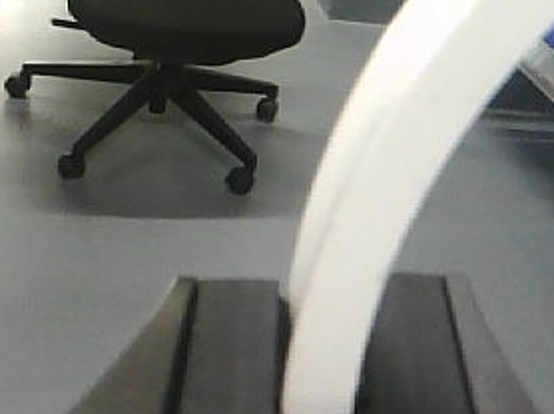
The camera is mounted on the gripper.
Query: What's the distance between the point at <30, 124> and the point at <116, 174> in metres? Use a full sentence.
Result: The segment joining the point at <30, 124> and the point at <116, 174> has a length of 0.26 m.
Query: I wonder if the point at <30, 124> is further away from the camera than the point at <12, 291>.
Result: yes
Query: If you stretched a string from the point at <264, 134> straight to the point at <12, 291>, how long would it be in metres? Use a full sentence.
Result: The direct distance between the point at <264, 134> and the point at <12, 291> works out to 0.81 m.
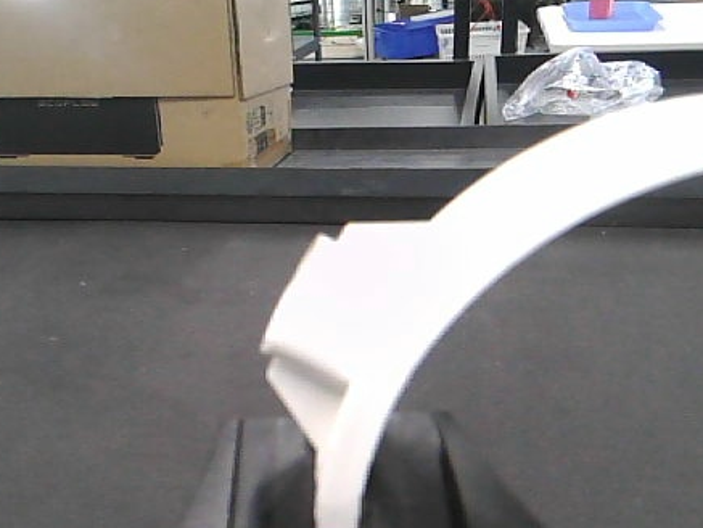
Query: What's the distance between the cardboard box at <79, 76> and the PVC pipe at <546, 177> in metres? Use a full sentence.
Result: The segment joining the cardboard box at <79, 76> and the PVC pipe at <546, 177> has a length of 0.98 m.
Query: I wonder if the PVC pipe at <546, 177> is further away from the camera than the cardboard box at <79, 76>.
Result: no
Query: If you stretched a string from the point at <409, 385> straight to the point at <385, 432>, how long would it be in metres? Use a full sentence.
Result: The direct distance between the point at <409, 385> and the point at <385, 432> works out to 0.58 m.
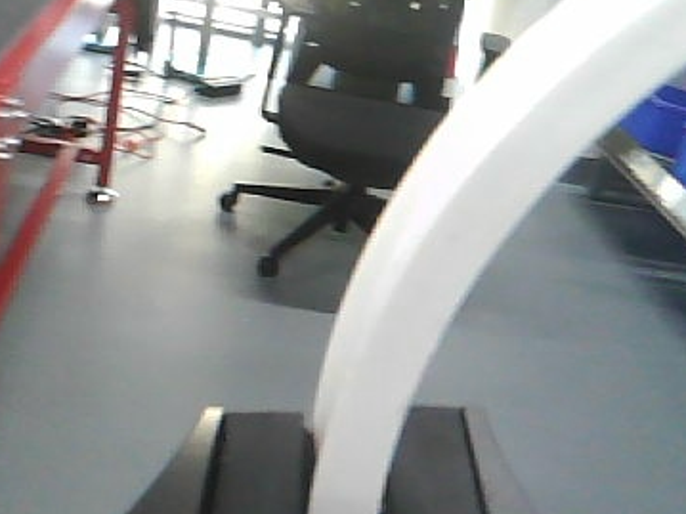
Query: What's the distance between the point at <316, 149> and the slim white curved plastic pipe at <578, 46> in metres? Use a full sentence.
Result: The segment joining the point at <316, 149> and the slim white curved plastic pipe at <578, 46> has a length of 2.10 m.
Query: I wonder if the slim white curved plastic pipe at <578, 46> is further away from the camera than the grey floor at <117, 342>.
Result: no
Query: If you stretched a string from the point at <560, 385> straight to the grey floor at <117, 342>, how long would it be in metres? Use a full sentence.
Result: The direct distance between the point at <560, 385> and the grey floor at <117, 342> works out to 1.00 m.
